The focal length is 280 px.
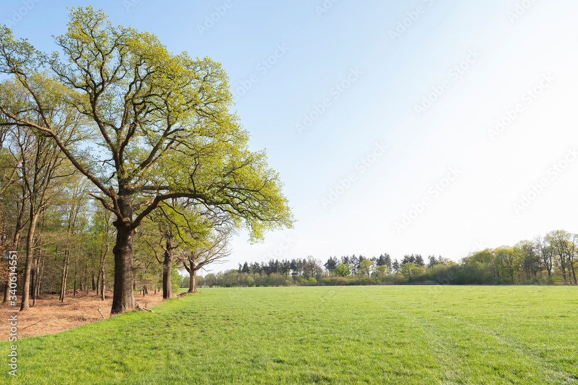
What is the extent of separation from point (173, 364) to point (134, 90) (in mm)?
14171

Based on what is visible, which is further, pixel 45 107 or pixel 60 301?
pixel 60 301

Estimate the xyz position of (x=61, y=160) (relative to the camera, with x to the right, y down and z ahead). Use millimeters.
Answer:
(-17265, -2457, 20953)

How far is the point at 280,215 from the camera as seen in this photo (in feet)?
49.7

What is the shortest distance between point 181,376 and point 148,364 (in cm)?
162

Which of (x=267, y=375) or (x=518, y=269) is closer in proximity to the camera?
(x=267, y=375)

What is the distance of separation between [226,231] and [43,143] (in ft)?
57.6

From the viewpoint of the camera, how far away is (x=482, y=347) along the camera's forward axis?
799cm

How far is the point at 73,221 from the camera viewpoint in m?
30.5

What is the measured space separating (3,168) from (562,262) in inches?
3844

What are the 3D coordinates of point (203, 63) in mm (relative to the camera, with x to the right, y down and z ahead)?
(-4708, -7070, 15141)

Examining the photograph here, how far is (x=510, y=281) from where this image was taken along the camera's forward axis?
67562mm

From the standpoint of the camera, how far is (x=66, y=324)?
1328cm

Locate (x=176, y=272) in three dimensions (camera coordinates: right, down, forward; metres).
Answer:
(-18.89, 13.40, 46.38)

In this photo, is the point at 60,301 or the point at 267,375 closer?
the point at 267,375

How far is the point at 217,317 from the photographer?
52.1 ft

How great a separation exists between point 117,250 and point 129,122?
7.51 meters

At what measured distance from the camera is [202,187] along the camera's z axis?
13.8m

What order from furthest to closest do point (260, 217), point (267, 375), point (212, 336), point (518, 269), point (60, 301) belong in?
point (518, 269)
point (60, 301)
point (260, 217)
point (212, 336)
point (267, 375)

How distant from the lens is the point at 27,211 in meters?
25.6

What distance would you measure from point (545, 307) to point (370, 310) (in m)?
9.80

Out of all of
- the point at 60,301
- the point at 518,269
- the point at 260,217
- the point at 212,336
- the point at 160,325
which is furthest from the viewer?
the point at 518,269

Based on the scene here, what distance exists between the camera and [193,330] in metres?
12.0
